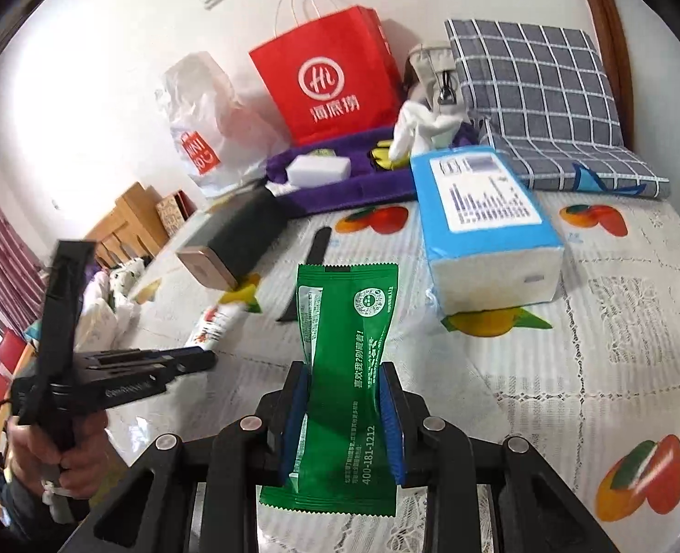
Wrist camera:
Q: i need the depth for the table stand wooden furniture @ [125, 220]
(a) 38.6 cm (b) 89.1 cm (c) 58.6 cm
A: b
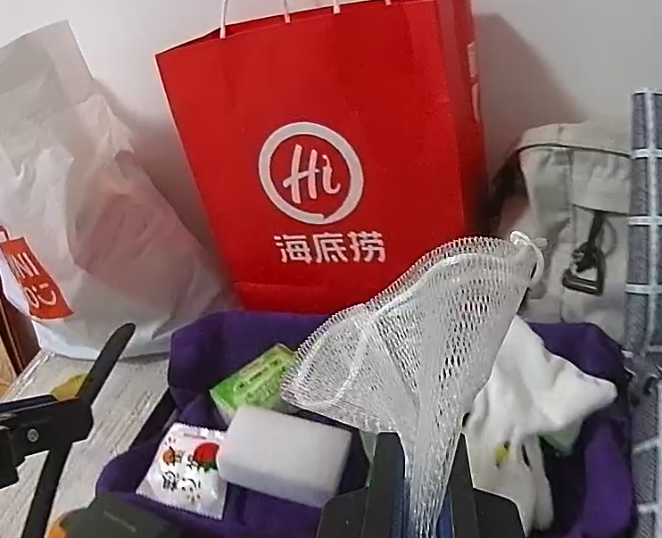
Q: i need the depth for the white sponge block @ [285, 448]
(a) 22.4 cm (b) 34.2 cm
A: b
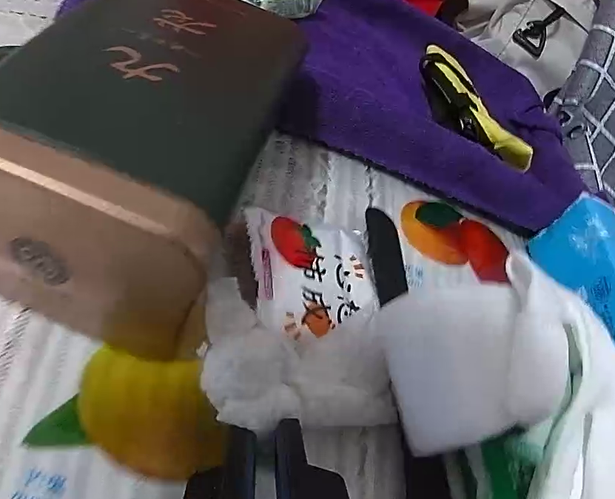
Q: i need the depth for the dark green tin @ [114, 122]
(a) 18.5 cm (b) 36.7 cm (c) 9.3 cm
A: c
